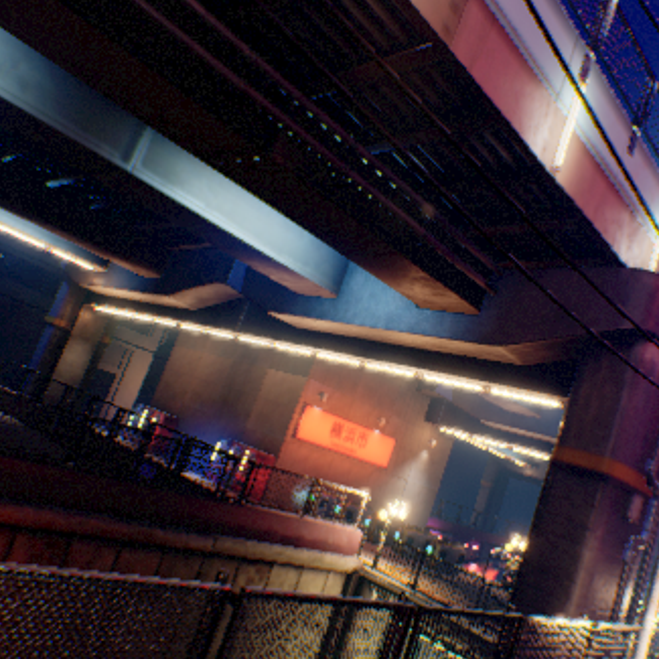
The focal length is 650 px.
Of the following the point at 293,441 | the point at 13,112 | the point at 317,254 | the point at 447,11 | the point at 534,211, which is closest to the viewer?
the point at 447,11

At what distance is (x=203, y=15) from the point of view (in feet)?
33.5

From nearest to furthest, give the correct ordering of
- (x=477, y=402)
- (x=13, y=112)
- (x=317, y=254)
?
1. (x=13, y=112)
2. (x=317, y=254)
3. (x=477, y=402)

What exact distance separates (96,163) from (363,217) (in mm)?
6848

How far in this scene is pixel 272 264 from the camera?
63.5 feet

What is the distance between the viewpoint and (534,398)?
1640 cm

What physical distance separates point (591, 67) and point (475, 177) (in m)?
2.93

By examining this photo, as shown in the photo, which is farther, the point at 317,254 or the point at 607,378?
the point at 317,254

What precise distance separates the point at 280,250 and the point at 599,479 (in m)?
10.5

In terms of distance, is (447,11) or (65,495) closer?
(447,11)

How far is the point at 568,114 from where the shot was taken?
11.5 metres

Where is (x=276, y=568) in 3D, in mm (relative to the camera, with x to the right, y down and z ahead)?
(-1433, 7033, 19220)

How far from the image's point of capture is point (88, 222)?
87.0 ft

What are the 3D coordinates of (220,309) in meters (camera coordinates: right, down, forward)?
(-4.32, -0.82, 27.43)

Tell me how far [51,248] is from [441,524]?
3006 cm

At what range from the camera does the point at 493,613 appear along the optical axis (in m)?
7.28

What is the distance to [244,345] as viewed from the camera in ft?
113

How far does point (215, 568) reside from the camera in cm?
1782

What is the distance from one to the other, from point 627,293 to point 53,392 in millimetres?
31054

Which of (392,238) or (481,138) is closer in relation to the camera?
(481,138)

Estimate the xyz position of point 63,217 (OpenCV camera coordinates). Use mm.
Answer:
(-9817, -4197, 25922)

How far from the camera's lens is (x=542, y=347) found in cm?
1510

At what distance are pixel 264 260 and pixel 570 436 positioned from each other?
9983 millimetres
